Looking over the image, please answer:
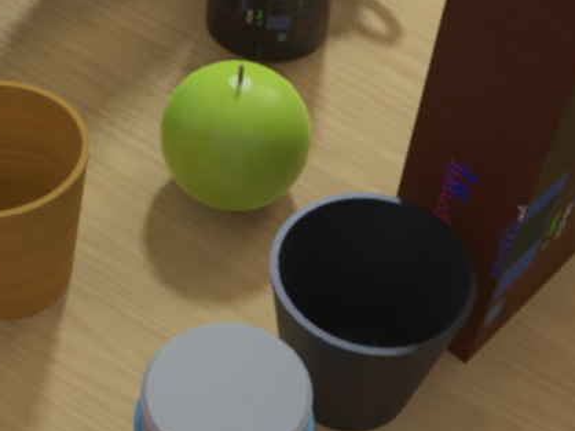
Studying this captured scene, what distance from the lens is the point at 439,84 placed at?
1.280 ft

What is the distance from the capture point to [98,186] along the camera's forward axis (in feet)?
1.718

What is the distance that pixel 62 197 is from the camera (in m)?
0.412

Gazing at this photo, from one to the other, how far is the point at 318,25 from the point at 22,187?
0.204 metres

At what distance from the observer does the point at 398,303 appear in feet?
1.497

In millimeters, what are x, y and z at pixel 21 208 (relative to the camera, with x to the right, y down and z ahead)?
(-103, -3, 401)

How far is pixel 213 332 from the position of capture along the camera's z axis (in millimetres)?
353

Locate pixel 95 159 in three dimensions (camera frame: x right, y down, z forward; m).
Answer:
(-0.099, -0.029, 0.537)

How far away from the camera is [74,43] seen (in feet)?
1.961

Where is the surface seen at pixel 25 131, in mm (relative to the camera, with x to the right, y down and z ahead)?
(-116, -37, 461)

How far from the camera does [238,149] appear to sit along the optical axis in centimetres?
47.3

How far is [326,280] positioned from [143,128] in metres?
0.158

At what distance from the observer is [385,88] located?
1.961ft

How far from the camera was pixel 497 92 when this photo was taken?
1.220ft
